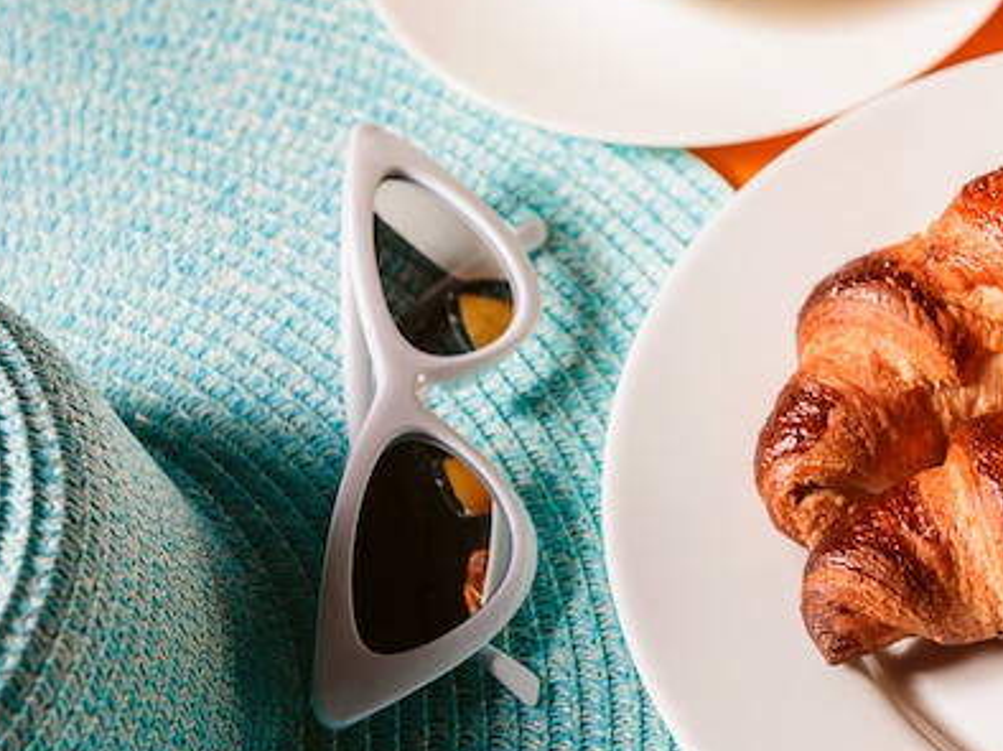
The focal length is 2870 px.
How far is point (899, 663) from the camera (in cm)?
58.9
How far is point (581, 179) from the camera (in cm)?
69.6
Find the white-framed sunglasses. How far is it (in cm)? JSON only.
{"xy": [406, 456], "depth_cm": 63.4}
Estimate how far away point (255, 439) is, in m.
0.648
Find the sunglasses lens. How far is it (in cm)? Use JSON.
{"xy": [423, 548], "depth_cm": 62.4}
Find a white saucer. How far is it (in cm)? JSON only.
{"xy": [701, 42], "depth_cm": 71.8}
